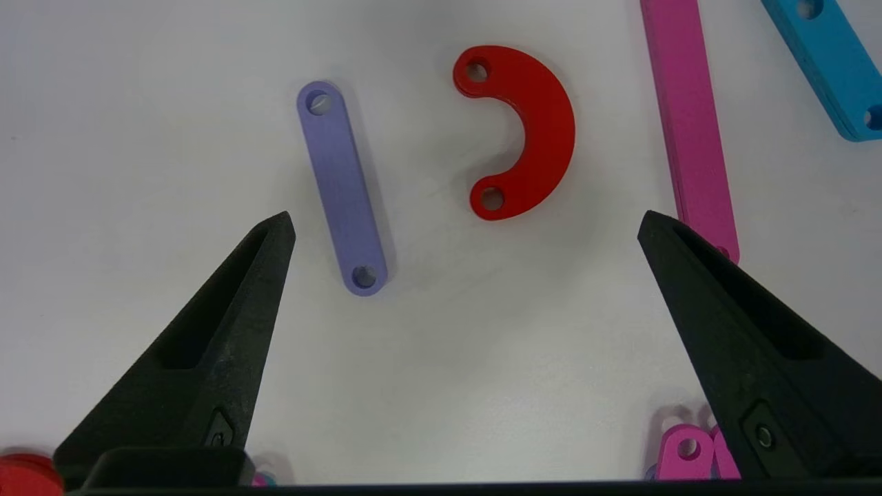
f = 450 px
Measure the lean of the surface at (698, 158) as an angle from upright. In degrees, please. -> 89
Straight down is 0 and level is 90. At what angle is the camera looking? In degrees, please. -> 4
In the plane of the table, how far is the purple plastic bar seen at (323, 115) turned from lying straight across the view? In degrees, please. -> 76
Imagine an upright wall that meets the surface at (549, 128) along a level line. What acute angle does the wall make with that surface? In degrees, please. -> 89
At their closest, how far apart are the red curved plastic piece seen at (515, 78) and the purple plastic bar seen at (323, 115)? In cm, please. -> 3.9
